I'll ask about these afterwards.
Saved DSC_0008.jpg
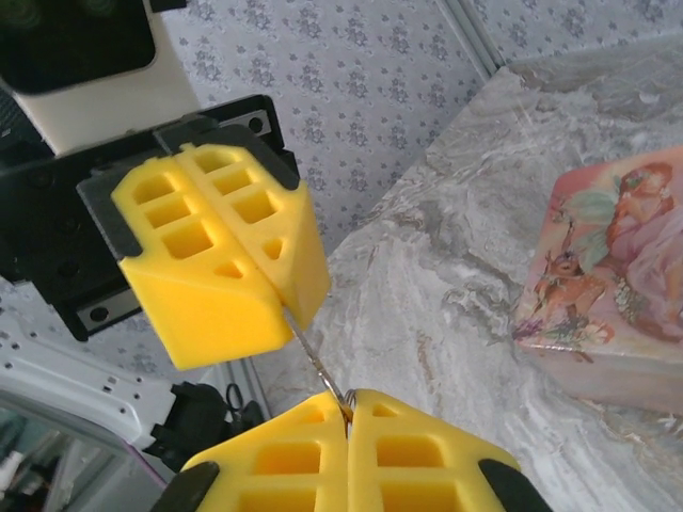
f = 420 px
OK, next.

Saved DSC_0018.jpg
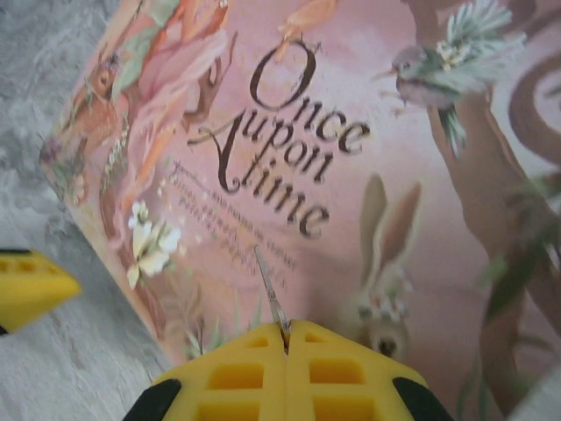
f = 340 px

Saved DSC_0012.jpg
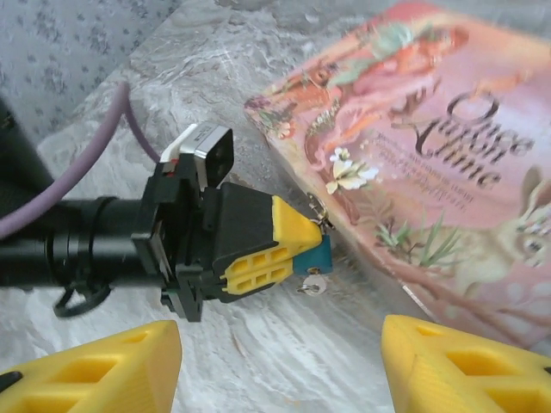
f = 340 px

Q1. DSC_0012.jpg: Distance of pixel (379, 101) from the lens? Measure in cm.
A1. The camera's distance to pixel (379, 101) comes out to 23.5 cm.

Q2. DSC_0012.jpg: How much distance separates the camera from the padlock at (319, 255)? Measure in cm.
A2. The padlock at (319, 255) appears at a camera distance of 21.7 cm.

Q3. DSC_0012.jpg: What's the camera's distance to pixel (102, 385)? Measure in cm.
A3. The z-distance from the camera to pixel (102, 385) is 6.1 cm.

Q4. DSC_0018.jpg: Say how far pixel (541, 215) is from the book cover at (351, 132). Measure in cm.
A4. Straight-line distance, pixel (541, 215) to the book cover at (351, 132): 5.3 cm.

